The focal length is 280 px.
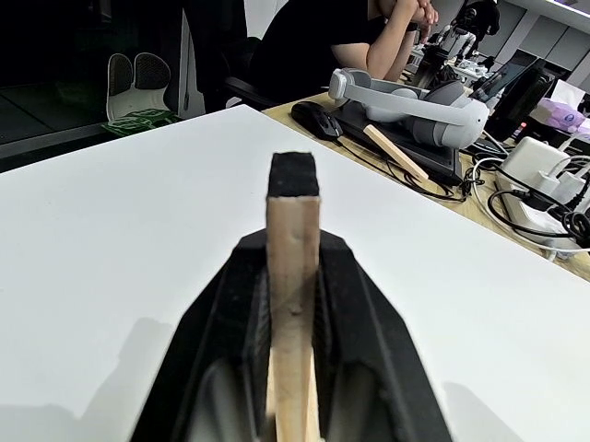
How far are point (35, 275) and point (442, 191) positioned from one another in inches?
20.58

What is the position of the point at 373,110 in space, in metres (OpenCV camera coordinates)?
(0.160, -0.235, 0.555)

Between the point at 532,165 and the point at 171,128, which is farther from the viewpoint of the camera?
the point at 532,165

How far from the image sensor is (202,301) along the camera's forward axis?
0.212 feet

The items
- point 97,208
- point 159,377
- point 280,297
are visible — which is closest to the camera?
point 159,377

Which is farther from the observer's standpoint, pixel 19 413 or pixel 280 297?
pixel 19 413

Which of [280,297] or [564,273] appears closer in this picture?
[280,297]

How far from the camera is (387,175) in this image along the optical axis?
0.47 meters

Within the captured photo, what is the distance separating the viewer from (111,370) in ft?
0.50

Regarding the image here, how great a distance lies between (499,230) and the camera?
17.14 inches

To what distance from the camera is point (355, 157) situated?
495mm

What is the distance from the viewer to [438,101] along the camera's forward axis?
50.7 centimetres

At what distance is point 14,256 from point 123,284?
0.07m

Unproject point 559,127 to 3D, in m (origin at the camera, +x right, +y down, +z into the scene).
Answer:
(0.866, -0.327, 0.900)

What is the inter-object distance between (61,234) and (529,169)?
652 millimetres

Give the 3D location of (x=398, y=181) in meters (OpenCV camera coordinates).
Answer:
(0.175, -0.077, 0.462)

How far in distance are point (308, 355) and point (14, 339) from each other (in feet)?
0.56

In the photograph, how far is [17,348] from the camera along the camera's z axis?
146 millimetres

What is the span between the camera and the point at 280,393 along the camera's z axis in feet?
0.31

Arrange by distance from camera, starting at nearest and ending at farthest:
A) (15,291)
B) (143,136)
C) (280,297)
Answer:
(280,297) < (15,291) < (143,136)

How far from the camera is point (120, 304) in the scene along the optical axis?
180mm

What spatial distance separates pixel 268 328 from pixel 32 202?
0.815ft

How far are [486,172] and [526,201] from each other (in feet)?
0.55
